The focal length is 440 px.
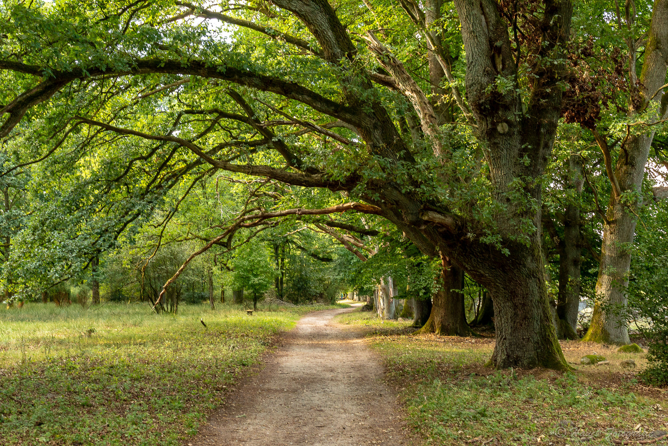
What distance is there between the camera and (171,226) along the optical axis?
15.7 metres

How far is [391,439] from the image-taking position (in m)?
6.02

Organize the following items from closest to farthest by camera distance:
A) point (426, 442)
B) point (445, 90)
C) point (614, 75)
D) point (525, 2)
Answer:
point (426, 442)
point (525, 2)
point (614, 75)
point (445, 90)

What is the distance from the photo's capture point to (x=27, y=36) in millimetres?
6021

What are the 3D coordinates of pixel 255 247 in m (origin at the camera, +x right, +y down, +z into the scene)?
(-5.22, 1.61, 29.46)

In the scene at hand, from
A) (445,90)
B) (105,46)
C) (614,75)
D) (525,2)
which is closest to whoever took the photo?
(105,46)

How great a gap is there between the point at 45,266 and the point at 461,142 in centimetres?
936

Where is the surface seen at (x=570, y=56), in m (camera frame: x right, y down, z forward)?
(4.48, -3.15, 8.41)

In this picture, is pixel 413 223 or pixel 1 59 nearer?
pixel 1 59

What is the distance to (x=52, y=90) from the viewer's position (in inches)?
249

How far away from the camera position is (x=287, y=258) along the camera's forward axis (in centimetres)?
4424

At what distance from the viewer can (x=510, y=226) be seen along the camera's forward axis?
8435 millimetres

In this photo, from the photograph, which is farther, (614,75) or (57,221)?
(614,75)

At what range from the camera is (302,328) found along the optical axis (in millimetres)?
22732

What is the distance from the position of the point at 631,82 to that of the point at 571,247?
698 centimetres

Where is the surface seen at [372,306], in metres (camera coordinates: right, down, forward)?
(3.42, 7.54, 39.79)

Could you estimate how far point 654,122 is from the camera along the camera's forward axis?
10.8 meters

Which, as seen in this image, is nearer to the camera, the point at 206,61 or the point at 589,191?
the point at 206,61

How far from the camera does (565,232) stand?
17045 millimetres

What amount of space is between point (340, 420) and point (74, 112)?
720 centimetres

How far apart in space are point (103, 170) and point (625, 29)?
12514 millimetres

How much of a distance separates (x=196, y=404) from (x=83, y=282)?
10.9 feet

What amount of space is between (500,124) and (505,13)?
83.2 inches
